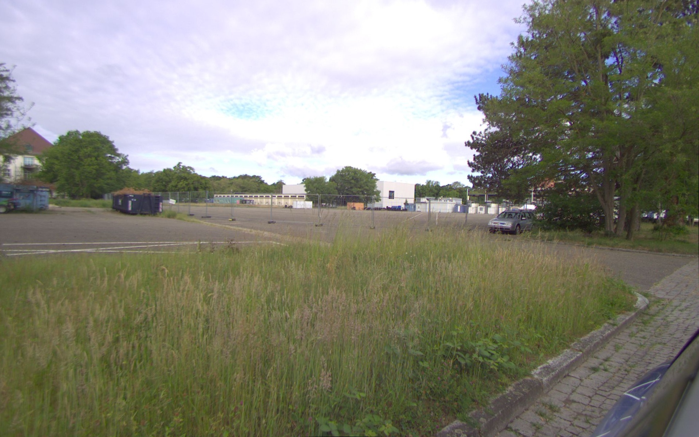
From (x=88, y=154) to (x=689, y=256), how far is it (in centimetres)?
7815

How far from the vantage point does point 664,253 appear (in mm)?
13943

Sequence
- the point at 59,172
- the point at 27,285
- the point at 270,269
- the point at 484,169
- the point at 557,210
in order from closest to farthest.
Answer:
1. the point at 27,285
2. the point at 270,269
3. the point at 557,210
4. the point at 484,169
5. the point at 59,172

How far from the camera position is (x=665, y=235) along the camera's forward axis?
18.2m

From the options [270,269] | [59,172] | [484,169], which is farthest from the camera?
[59,172]

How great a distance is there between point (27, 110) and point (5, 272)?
23999mm

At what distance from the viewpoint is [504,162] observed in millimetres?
25609

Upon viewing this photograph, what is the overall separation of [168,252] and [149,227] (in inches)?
424

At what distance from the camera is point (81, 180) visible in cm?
6216

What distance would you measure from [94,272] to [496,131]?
2281cm

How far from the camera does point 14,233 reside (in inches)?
420

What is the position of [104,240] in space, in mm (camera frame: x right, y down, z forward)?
(-6688, 715, 10059)

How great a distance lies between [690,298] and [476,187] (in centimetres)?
2128

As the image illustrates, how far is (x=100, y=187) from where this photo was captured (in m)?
68.9

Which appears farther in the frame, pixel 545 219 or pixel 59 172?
pixel 59 172

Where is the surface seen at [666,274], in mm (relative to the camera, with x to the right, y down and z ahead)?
(8202, 1486, 9229)

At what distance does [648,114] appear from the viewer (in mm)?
13622

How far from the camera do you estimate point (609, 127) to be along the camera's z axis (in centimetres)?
1580

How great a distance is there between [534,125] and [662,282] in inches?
572

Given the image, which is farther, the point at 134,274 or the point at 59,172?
the point at 59,172

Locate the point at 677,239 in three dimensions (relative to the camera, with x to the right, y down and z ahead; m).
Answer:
(15.66, 1.13, 17.00)

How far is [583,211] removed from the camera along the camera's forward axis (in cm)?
1884

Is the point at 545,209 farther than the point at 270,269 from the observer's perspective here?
Yes
